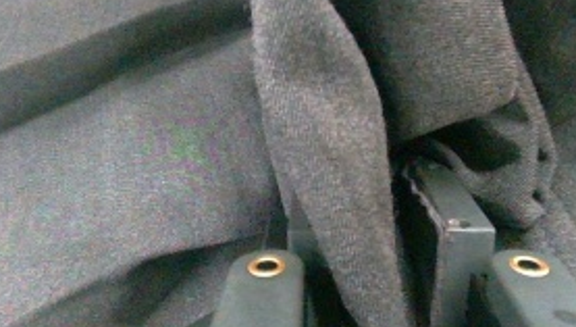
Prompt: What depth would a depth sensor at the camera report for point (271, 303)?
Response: 62mm

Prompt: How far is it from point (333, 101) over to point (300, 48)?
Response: 9mm

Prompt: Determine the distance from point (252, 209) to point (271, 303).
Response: 39mm

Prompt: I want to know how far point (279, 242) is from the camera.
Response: 83mm

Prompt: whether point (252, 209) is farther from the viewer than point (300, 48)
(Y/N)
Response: Y

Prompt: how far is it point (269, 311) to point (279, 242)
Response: 23mm

